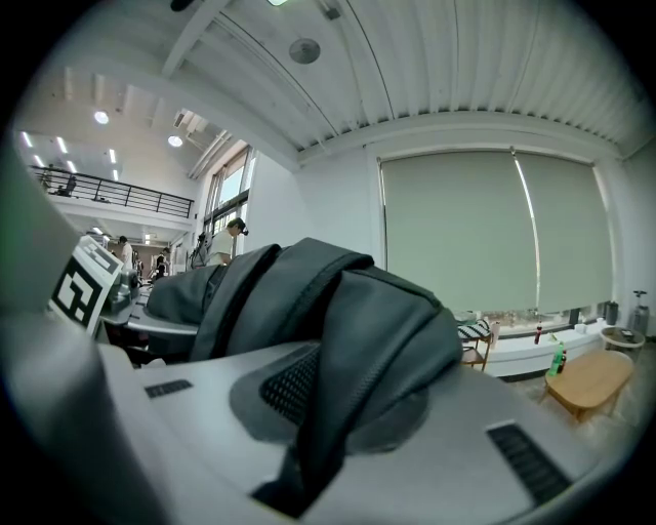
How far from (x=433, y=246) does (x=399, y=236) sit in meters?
0.376

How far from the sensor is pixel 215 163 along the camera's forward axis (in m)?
4.301

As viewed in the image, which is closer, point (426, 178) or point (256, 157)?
point (426, 178)

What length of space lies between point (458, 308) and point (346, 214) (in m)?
1.571

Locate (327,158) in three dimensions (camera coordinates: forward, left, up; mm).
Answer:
(1901, 33, 1406)

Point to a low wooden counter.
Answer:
(589, 381)

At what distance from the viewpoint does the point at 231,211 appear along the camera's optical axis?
146.81 inches

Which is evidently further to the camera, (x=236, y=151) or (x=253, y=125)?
(x=236, y=151)

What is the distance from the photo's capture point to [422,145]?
1327mm

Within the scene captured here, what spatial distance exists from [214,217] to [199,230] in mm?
1254

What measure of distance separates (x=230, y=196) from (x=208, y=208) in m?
1.841

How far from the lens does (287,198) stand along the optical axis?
87.32 inches

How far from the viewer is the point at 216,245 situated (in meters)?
1.356

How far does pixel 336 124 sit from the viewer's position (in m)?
1.525

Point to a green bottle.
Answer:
(558, 358)

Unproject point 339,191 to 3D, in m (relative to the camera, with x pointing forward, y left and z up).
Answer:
(1.795, -0.121, 0.849)

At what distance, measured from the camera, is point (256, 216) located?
2578 mm

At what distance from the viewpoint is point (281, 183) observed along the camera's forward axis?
2.313 meters
